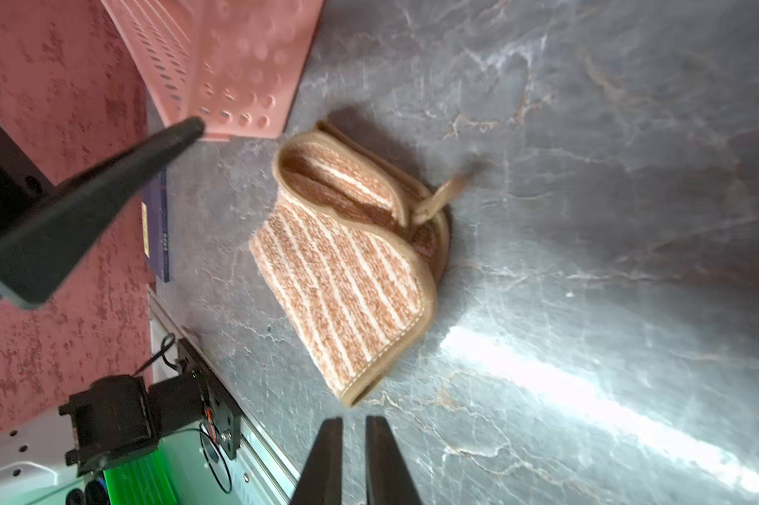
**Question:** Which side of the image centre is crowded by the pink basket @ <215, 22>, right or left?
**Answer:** Left.

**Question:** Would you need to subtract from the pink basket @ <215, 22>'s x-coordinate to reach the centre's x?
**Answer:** No.

